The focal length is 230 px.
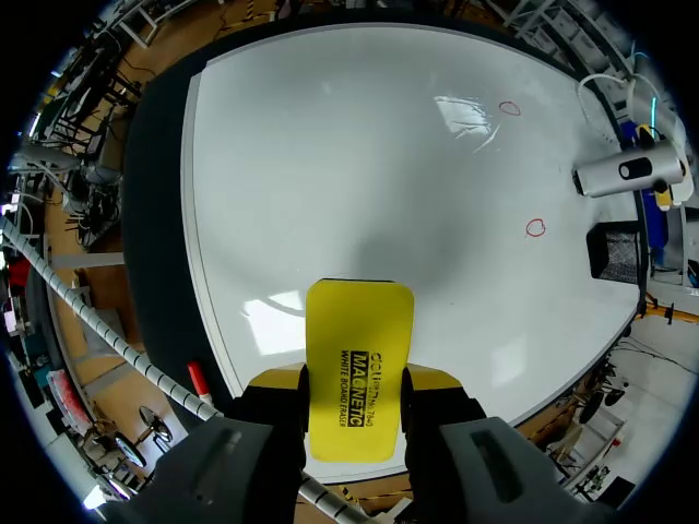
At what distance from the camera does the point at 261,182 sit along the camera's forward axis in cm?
18.2

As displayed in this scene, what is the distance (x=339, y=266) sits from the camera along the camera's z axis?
190 mm

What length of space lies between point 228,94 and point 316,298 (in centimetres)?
25.4

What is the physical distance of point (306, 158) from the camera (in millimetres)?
183

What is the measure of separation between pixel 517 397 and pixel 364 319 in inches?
11.08

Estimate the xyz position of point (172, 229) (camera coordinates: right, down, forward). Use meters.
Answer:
(-0.191, -0.039, 0.181)

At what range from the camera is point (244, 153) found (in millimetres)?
180

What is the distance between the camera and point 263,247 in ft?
0.610

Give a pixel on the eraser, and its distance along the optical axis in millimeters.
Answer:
[359,366], 93 millimeters

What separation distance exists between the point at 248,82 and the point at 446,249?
277 mm

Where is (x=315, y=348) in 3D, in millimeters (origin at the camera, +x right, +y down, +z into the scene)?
(-17, 35, 94)

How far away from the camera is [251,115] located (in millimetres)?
177

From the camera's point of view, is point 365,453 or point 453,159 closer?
point 365,453

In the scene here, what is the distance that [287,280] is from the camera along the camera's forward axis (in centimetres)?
18.8

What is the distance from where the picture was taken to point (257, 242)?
185mm

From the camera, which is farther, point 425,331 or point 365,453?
point 425,331

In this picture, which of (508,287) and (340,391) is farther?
(508,287)

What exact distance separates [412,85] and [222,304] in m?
0.291
